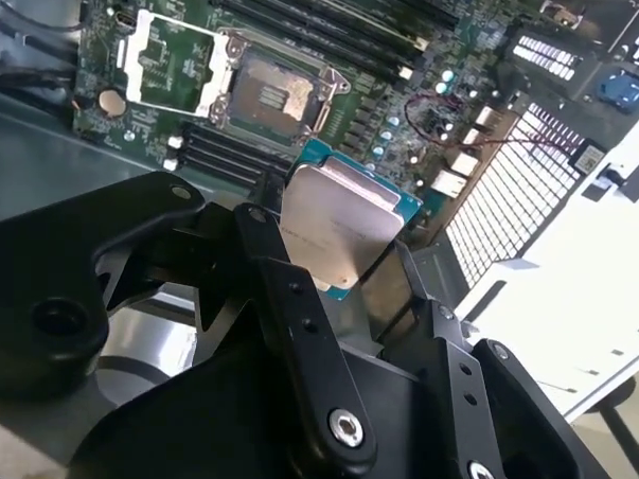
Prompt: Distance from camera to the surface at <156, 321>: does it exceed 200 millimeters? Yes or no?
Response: Yes.

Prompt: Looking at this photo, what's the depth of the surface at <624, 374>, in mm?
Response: Roughly 523 millimeters.

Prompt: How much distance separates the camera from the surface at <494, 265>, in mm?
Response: Roughly 237 millimeters.

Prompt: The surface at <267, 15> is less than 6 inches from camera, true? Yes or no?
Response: No.

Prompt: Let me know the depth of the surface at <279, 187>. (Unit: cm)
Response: Roughly 13.6 centimeters.

